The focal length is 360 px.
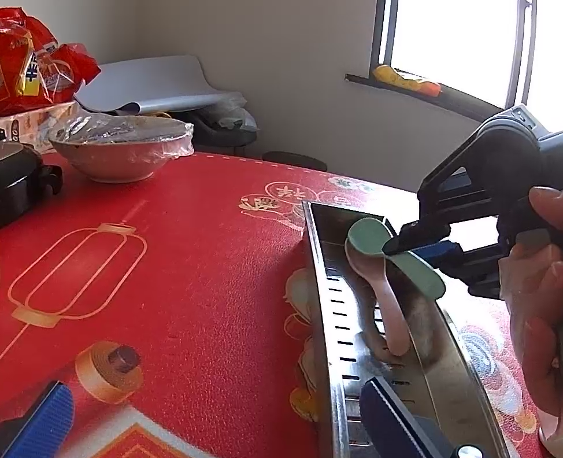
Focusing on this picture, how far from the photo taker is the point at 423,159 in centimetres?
128.8

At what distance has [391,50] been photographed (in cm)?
123.8

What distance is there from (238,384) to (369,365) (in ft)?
0.295

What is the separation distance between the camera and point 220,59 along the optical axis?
3.893 ft

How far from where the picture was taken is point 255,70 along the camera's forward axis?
120.0 cm

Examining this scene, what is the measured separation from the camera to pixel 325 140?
1.285m

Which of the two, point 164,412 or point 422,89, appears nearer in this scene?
point 164,412

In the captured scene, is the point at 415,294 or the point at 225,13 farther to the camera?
the point at 225,13

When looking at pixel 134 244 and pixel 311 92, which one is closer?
pixel 134 244

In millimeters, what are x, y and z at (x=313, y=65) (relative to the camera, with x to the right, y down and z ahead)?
(133, -588, 1187)

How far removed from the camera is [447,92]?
1261 millimetres

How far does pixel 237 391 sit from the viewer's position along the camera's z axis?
18.2cm

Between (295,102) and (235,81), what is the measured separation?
22.5cm

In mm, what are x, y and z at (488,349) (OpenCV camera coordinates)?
(183, 93, 257)

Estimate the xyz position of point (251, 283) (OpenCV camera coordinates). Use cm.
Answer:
(-2.3, 4.3, 28.0)

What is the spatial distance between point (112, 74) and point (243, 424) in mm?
942

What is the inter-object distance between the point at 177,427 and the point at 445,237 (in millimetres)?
206

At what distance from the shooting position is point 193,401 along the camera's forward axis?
0.169m

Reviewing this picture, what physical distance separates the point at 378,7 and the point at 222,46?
0.596 metres

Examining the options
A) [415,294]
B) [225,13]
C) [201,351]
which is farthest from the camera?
[225,13]

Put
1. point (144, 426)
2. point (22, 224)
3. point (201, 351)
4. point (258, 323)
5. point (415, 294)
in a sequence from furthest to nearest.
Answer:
1. point (22, 224)
2. point (415, 294)
3. point (258, 323)
4. point (201, 351)
5. point (144, 426)

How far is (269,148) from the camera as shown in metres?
1.304

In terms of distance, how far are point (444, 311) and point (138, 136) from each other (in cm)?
37.1
